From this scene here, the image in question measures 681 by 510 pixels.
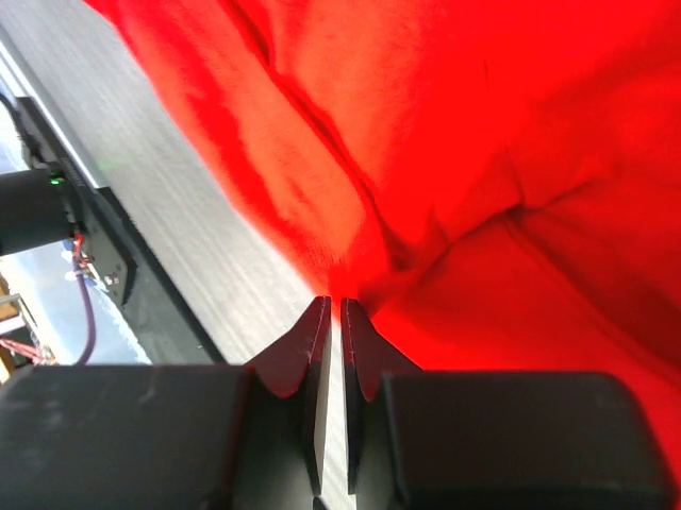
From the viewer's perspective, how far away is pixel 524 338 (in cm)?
11.8

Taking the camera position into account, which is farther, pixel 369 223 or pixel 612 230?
pixel 369 223

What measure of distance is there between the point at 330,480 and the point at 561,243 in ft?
0.65

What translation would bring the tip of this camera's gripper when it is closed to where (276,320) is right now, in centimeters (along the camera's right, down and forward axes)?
(-3.2, 1.7, 6.9)

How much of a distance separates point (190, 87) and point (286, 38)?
59mm

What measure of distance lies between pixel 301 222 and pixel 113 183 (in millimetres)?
220

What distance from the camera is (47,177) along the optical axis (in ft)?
1.10

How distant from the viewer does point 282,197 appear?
0.521 ft

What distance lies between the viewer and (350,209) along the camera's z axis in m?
0.14

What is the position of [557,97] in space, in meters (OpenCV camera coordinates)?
(0.044, -0.033, 0.085)

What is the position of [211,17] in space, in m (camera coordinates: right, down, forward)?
(-0.049, -0.089, 0.155)

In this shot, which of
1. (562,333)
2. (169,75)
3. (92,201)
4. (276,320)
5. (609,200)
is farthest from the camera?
(92,201)

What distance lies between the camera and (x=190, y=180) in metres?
0.23

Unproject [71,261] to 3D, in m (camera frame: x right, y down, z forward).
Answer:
(-0.286, 0.008, 0.436)

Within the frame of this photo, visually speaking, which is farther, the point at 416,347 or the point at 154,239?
the point at 154,239

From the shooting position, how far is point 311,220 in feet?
0.50

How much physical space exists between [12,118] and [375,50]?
0.43 metres

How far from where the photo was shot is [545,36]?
8.4 centimetres

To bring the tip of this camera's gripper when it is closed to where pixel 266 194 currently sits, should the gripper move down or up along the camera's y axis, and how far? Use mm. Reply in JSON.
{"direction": "up", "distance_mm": 42}

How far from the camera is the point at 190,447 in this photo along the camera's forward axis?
0.103 ft

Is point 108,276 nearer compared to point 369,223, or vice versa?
point 369,223

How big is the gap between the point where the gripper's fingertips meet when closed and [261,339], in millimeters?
101

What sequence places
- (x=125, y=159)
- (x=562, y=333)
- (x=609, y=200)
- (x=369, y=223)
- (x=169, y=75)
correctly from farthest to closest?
(x=125, y=159) > (x=169, y=75) > (x=369, y=223) > (x=562, y=333) > (x=609, y=200)

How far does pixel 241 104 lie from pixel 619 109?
0.13 metres

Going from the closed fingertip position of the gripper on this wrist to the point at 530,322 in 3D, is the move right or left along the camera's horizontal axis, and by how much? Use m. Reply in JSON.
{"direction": "right", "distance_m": 0.055}

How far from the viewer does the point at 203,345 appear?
0.29 meters

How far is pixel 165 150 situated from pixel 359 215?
0.16 m
